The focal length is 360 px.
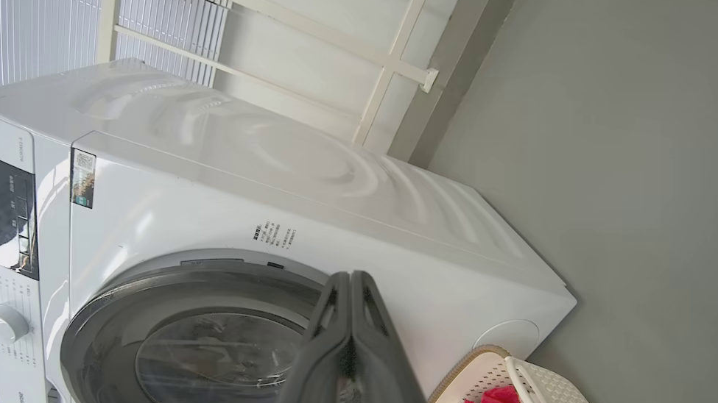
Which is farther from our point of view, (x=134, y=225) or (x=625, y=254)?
(x=625, y=254)

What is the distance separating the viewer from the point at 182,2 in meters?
1.096

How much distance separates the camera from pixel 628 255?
1.689ft

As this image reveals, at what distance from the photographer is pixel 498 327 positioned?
21.00 inches

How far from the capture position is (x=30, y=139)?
361mm

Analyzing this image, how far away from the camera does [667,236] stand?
0.473 m

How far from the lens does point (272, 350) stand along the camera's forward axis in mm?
546

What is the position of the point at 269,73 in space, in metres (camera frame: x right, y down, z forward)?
(-0.297, -0.419, 1.185)

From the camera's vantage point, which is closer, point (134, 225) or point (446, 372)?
point (134, 225)

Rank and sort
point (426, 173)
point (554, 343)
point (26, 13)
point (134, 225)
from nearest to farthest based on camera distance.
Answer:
point (134, 225) < point (554, 343) < point (426, 173) < point (26, 13)

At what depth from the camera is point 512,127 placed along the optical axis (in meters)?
0.876

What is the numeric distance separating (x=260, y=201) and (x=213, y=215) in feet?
0.187

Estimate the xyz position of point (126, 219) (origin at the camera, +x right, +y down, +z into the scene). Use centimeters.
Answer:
(-27.1, 2.1, 39.6)

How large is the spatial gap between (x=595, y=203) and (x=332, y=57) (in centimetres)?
88.5

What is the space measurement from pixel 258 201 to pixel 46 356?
16.80 inches

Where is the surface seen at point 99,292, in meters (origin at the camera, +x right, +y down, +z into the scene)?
(-0.337, 0.117, 0.432)

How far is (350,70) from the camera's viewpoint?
1204 mm

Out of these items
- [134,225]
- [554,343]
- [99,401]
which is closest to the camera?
[134,225]

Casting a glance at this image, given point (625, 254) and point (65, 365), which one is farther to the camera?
point (625, 254)

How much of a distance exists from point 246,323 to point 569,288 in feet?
1.654

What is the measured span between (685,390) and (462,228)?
0.325 meters

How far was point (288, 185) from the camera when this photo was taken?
474 millimetres

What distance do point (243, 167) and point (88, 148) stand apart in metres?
0.173
